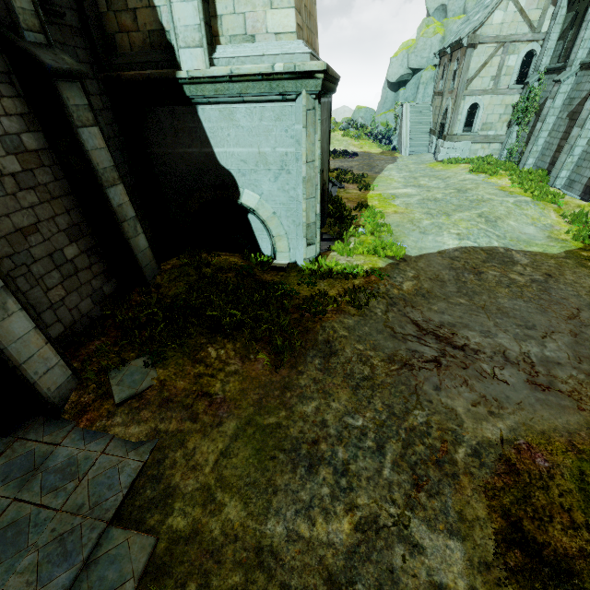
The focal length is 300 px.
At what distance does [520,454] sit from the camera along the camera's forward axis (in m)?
4.53

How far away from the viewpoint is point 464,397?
5410mm

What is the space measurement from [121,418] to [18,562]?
76.5 inches

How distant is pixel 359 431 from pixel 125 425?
400 cm

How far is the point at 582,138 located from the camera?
1451 cm

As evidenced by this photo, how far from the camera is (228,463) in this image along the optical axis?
4.68 metres

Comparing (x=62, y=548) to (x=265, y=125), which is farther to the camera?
(x=265, y=125)

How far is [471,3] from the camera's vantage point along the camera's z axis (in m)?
28.8

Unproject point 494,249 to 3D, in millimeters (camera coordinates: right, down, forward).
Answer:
(6871, -1571, 10156)

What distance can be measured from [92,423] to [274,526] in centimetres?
357

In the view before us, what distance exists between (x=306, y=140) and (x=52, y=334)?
6958mm

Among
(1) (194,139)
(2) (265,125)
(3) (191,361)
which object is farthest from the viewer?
(1) (194,139)

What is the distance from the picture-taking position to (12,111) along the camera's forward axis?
525cm

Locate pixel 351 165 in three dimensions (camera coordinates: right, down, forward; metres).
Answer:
(4.59, -10.49, 23.89)

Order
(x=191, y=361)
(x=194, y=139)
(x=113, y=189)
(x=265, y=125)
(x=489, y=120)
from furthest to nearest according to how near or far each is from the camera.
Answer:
(x=489, y=120) → (x=194, y=139) → (x=265, y=125) → (x=113, y=189) → (x=191, y=361)

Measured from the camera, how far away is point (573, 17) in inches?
656

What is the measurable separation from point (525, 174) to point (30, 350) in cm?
2184

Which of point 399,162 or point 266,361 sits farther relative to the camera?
point 399,162

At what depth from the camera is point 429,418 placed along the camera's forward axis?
5.08 m

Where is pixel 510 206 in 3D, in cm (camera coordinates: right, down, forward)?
(952, -389, 1305)

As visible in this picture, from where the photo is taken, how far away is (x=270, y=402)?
18.0 ft

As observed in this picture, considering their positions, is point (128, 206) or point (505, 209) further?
point (505, 209)

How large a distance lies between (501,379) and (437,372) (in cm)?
117
